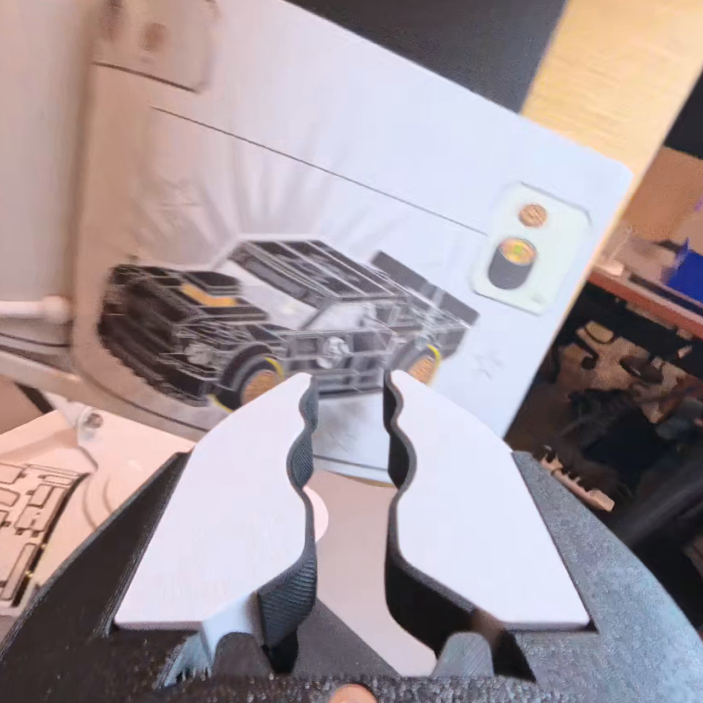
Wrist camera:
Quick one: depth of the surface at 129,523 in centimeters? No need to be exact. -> That's 7 centimeters.
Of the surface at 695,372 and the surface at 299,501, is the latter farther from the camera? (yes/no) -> no
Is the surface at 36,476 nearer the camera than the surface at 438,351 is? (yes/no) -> no
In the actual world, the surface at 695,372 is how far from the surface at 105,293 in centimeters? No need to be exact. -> I'd say 145 centimeters.
